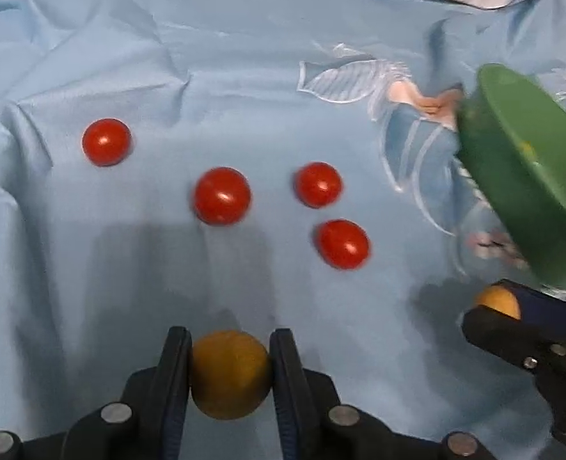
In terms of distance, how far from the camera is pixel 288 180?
241mm

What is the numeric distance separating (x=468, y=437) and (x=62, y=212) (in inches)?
7.92

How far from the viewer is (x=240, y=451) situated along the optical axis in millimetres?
147

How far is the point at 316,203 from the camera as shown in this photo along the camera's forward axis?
0.228 metres

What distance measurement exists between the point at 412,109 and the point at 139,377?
10.46 inches

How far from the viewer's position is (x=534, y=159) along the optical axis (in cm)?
35.0

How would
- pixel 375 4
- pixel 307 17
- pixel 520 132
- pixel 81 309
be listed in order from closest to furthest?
1. pixel 81 309
2. pixel 520 132
3. pixel 307 17
4. pixel 375 4

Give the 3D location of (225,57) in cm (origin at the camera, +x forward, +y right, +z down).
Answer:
(26.7, -4.0, -12.7)

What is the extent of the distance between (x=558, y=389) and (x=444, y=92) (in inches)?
11.69

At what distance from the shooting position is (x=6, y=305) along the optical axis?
122 mm

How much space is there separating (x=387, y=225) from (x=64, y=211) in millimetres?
192

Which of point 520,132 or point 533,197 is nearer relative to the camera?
point 533,197

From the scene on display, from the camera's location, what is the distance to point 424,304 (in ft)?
0.715

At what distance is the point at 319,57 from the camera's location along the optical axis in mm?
336

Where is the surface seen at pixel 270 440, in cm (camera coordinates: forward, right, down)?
(15.3, -0.3, 9.1)

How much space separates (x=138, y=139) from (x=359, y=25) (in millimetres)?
310

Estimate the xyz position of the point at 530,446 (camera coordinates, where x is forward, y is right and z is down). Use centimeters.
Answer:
(16.9, 15.0, 12.2)

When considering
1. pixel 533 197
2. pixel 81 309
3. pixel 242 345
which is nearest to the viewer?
pixel 242 345

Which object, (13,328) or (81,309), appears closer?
(13,328)

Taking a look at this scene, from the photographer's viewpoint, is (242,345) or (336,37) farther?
(336,37)

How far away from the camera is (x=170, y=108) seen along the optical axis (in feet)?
0.748

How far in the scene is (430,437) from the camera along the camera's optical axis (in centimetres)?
17.1
